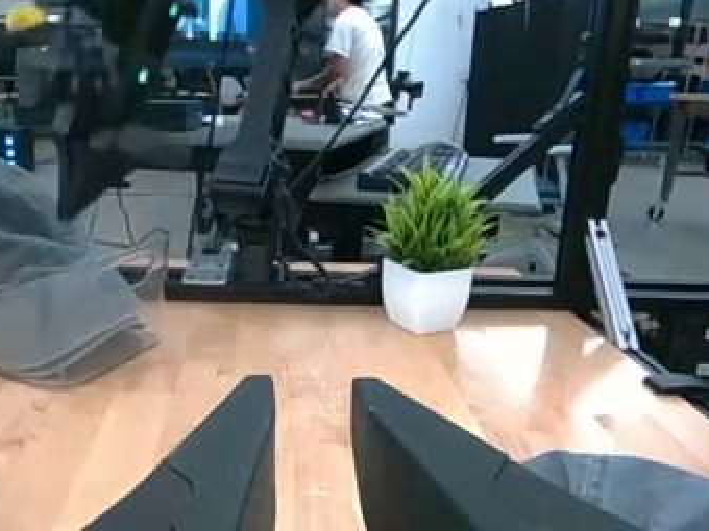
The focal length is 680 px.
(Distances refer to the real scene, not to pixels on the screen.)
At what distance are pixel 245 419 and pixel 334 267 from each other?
75.8 centimetres

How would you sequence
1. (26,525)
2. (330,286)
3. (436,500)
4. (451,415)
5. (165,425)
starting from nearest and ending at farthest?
(436,500) < (26,525) < (165,425) < (451,415) < (330,286)

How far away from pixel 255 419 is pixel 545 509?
0.119 ft

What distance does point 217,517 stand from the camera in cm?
6.1

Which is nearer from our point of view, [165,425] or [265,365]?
[165,425]

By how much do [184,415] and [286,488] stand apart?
0.12 metres

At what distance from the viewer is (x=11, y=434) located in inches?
17.64

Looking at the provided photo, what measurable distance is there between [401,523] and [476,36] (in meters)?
4.86

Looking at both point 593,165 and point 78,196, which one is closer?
point 78,196

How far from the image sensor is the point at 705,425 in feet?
1.87

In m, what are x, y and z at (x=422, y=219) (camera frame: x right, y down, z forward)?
(0.063, -0.045, 0.688)

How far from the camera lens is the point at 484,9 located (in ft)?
15.04

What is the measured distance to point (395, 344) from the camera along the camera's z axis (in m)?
0.68

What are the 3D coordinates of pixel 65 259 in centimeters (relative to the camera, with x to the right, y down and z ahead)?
(-25.6, -0.6, 56.8)

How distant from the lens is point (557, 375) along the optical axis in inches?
25.16

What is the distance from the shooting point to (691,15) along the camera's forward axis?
4.92 metres

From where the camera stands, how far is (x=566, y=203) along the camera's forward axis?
0.80 m

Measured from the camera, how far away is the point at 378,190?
1.09 m

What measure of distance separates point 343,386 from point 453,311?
18.7 cm

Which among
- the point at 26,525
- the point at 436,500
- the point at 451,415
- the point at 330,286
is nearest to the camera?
the point at 436,500

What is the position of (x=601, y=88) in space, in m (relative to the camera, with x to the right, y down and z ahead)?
(0.252, -0.184, 0.756)

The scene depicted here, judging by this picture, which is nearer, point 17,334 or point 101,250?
point 17,334

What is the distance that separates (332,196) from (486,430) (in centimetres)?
60.4
